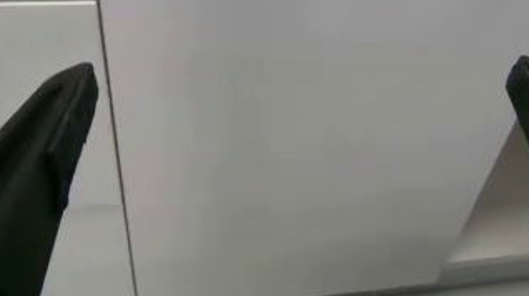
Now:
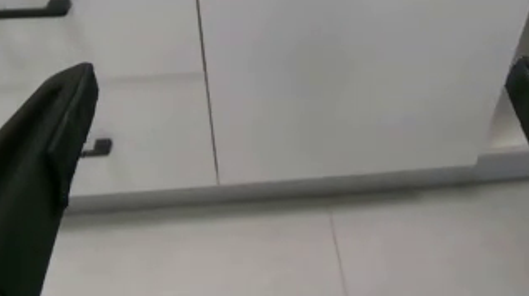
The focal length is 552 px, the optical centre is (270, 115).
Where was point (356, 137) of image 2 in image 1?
[306, 262]
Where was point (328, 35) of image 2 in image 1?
[278, 163]
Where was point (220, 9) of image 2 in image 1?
[144, 135]
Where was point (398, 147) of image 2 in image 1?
[352, 270]
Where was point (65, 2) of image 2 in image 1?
out of view
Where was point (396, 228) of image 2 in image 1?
out of view
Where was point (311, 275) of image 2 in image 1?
out of view
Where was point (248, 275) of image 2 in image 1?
out of view
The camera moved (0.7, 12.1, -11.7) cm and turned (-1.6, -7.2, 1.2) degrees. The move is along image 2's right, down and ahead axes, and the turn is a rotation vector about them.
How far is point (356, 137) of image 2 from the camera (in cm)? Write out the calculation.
In image 1: (306, 262)
Lens distortion: small
Corrected for the turn = (306, 262) rotated by (1.6, 7.2, -1.2) degrees = (379, 246)
Shift in y = 246 - 137 = 109 px
Pixels from centre = 246 - 115 = 131 px
Depth = (focal length * move down - pixels from centre * move ahead) / shift = (552 * 12.1 - 131 * (-11.7)) / 109 = (6679.2 - (-1532.7)) / 109 = 8211.9 / 109 = 75.3 cm
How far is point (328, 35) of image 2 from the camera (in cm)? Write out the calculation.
In image 1: (278, 163)
Lens distortion: small
Corrected for the turn = (278, 163) rotated by (1.6, 7.2, -1.2) degrees = (349, 147)
Shift in y = 147 - 35 = 112 px
Pixels from centre = 147 - 115 = 32 px
Depth = (focal length * move down - pixels from centre * move ahead) / shift = (552 * 12.1 - 32 * (-11.7)) / 112 = (6679.2 - (-374.4)) / 112 = 7053.6 / 112 = 63.0 cm
